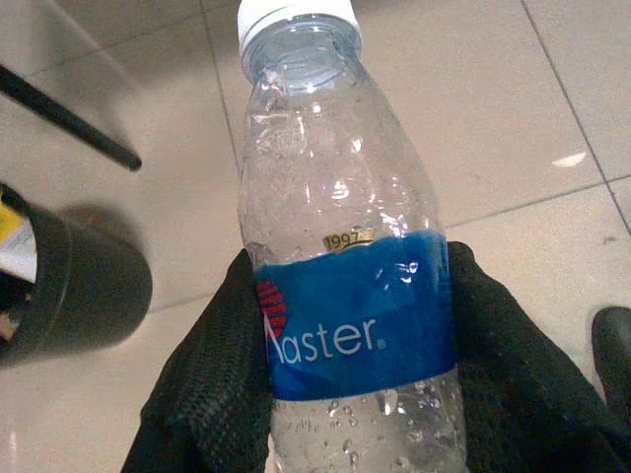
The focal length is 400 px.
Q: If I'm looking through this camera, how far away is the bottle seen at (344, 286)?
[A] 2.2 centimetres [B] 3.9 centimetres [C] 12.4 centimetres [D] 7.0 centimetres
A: [D]
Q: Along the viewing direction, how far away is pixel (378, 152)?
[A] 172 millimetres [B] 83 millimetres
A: [B]
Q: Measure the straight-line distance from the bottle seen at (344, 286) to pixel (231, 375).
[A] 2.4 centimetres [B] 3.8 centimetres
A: [A]
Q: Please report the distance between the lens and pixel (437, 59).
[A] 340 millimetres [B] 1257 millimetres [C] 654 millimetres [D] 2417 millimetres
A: [C]
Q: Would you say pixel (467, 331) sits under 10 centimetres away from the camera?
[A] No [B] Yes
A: [B]
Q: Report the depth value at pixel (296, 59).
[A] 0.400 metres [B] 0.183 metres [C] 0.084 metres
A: [C]
